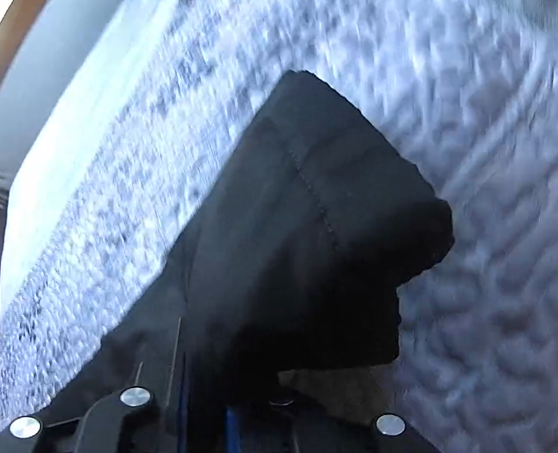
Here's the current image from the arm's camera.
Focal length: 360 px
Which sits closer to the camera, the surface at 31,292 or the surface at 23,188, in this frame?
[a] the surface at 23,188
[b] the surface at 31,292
[b] the surface at 31,292
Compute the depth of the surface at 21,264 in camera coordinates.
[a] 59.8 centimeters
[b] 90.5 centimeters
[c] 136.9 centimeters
[b] 90.5 centimeters
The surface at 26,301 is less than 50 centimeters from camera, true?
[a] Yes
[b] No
[b] No
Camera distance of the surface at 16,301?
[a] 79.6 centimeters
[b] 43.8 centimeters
[a] 79.6 centimeters
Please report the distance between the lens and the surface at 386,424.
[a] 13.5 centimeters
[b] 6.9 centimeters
[b] 6.9 centimeters
